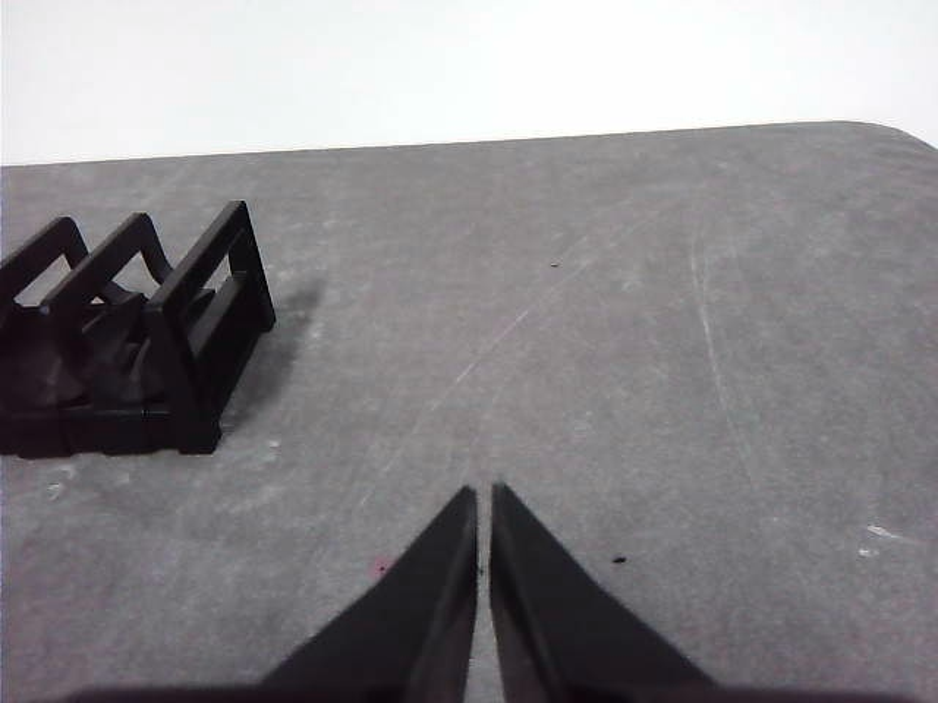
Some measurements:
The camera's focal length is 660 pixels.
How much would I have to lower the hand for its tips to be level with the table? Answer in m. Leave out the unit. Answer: 0.11
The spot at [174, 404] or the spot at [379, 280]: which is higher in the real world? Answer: spot at [174, 404]
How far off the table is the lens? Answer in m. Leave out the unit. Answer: 0.21
